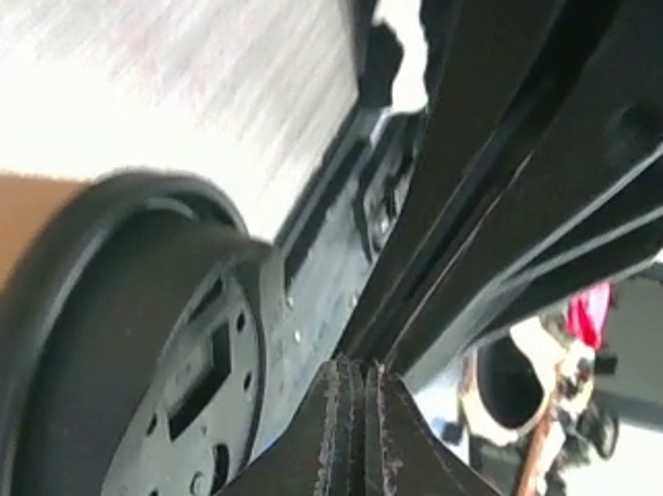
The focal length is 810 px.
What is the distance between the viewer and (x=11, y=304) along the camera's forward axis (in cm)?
12.9

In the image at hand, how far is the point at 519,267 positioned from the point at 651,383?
4455mm

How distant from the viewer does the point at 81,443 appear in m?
0.130

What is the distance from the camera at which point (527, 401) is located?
96.6 cm

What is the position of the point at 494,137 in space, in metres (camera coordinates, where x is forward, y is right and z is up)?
(0.139, 0.028, 0.019)

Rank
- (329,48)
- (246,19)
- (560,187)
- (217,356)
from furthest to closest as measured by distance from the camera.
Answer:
(329,48), (246,19), (217,356), (560,187)

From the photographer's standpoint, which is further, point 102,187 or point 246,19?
point 246,19

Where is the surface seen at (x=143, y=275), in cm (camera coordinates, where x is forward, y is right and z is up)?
(14.0, -3.2, -0.5)

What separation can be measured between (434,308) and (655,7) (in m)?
0.064

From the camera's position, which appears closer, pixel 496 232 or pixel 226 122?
pixel 496 232

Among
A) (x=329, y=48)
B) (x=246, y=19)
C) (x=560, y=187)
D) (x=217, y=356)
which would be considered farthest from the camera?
(x=329, y=48)

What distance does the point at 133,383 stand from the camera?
13.2 cm

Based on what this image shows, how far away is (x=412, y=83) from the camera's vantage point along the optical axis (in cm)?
48.6

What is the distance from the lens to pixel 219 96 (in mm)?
345

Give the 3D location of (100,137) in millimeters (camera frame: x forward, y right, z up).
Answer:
(279, -78, 37)

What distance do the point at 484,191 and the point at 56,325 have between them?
0.076 metres

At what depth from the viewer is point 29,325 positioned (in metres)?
0.128

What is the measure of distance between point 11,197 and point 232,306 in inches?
1.76

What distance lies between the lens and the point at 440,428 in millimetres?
924

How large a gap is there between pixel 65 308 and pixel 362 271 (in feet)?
1.387

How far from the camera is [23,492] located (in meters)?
0.130

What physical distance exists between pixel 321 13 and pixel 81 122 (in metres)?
0.188
